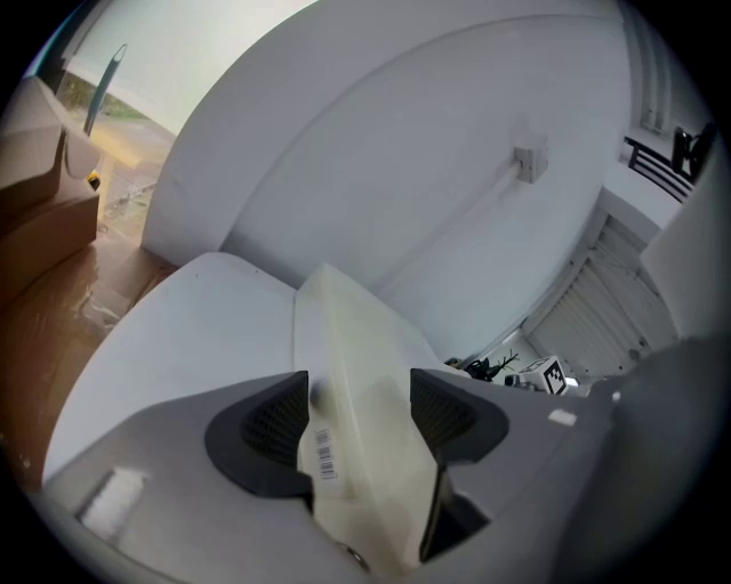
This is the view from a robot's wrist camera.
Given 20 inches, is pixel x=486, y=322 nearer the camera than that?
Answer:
no
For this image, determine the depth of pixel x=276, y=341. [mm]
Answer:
Estimated at 150 millimetres.
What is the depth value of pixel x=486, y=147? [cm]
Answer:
Approximately 20.0 centimetres.
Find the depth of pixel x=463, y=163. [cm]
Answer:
I'd say 21.2 centimetres.
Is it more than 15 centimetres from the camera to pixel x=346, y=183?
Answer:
yes
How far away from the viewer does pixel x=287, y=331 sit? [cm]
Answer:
Approximately 16.7 centimetres.
